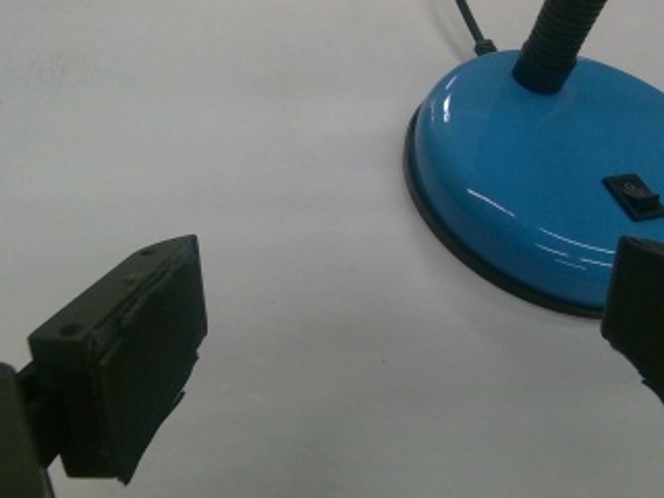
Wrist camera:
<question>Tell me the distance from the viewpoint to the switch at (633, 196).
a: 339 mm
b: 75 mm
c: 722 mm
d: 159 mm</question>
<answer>d: 159 mm</answer>
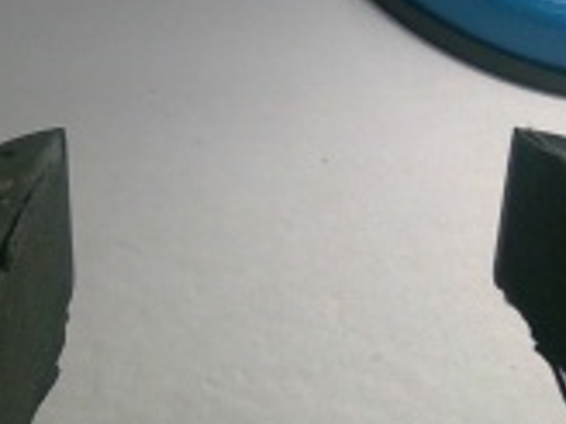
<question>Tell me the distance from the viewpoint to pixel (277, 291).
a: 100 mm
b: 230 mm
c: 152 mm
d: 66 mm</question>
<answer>c: 152 mm</answer>
